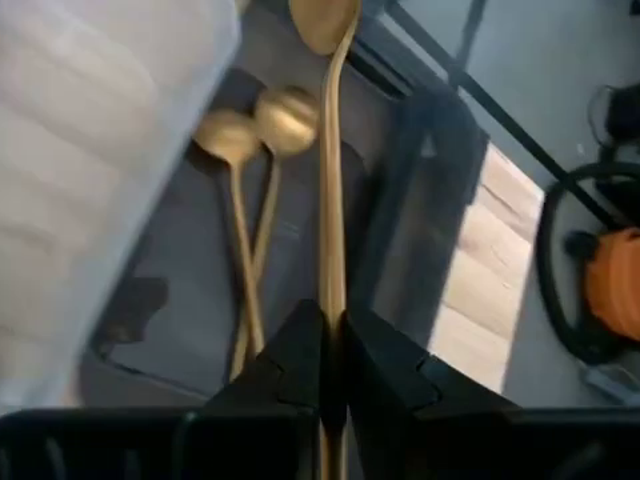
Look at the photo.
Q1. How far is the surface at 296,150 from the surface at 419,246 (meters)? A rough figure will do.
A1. approximately 0.11 m

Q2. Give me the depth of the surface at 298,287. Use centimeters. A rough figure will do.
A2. approximately 25 cm

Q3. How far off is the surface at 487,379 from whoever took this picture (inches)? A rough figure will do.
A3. approximately 13 in

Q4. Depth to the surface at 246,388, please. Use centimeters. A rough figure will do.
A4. approximately 6 cm

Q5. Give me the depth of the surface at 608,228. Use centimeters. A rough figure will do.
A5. approximately 212 cm

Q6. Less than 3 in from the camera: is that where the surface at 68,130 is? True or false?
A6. false

